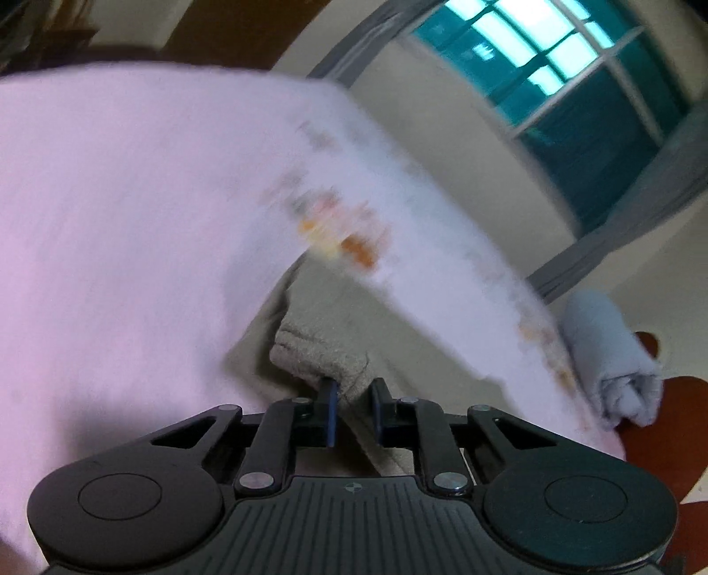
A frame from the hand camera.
Input: Which is the far one, point (563, 362) or the pants @ (319, 354)? Answer in JSON.
Output: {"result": "point (563, 362)"}
Input: How far off is the bed @ (110, 220) from whoever took this picture? (Unit: centimetres) Answer in JSON.
Output: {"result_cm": 16.9}
Input: Distance between point (492, 209) and point (573, 243) please
(Unit: centimetres) Answer in JSON.
Output: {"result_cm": 60.5}
Input: What depth would a depth sensor at the camera report for the rolled grey garment @ (615, 358)? (Unit: centimetres) Answer in JSON.
Output: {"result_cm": 94.3}
Input: Which of point (492, 209) and point (249, 257) is at the greater distance from the camera? Answer in JSON.
Output: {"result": "point (492, 209)"}
Input: How far does the bed @ (110, 220) sit from the pants @ (319, 354)? (Unit: centimetres) Answer in JSON.
Output: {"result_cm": 16.5}
